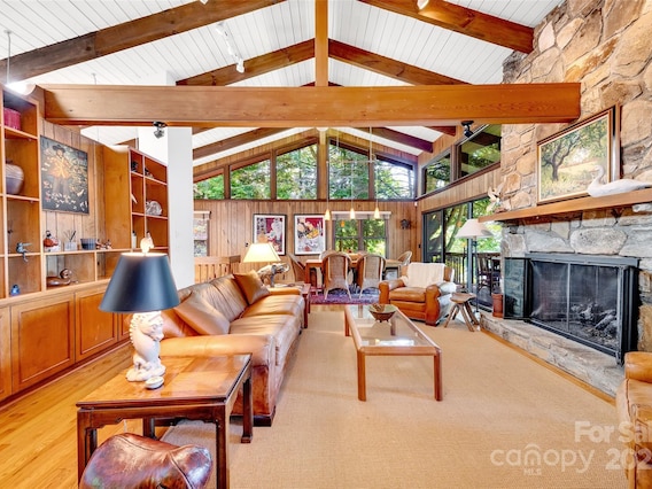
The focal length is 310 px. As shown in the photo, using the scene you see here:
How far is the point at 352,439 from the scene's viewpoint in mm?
1846

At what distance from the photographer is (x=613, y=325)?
2.68 m

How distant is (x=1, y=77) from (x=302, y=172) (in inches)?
240

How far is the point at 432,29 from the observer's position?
3888 mm

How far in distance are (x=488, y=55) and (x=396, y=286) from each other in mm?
3442

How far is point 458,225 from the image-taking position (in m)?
6.20

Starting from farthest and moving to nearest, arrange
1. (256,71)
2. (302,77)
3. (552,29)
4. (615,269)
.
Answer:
(302,77) > (256,71) > (552,29) > (615,269)

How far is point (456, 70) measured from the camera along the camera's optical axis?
4533 millimetres

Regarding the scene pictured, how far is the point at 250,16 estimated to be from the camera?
3.81 m

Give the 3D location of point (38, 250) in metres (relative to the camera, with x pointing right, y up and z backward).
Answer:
(-2.49, -0.06, -2.64)

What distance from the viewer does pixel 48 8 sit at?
276cm

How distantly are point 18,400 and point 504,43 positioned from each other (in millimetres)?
5786

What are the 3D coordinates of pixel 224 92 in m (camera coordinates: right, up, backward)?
(-1.00, 1.49, -2.99)

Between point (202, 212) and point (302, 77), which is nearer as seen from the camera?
point (302, 77)

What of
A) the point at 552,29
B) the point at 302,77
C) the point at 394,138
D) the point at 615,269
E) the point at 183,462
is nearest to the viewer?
the point at 183,462

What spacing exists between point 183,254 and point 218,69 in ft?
9.44

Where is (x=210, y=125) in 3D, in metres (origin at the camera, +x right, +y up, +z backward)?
(-1.17, 1.20, -3.10)

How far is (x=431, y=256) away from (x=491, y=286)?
266 centimetres

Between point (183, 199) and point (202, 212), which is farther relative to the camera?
point (202, 212)

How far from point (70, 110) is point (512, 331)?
5.08 metres

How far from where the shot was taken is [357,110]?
9.99 ft

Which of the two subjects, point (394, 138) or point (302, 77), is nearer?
point (302, 77)

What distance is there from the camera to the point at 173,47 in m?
3.87
